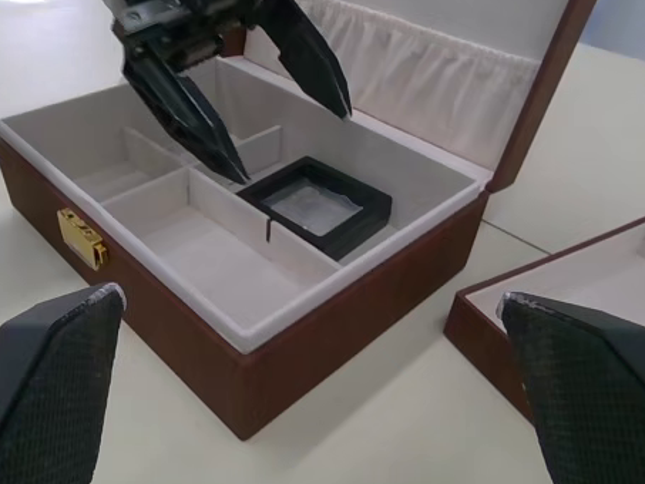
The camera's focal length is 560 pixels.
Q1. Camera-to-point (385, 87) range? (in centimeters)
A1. approximately 34.2 cm

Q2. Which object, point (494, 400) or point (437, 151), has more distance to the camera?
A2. point (437, 151)

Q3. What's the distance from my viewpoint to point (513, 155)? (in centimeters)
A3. approximately 29.0 cm

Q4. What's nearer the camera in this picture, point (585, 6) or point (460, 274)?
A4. point (585, 6)

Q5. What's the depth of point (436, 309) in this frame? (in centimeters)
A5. approximately 29.6 cm

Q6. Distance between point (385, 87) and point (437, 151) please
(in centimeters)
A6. approximately 5.4 cm

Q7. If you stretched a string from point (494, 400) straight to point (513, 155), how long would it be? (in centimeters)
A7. approximately 12.2 cm

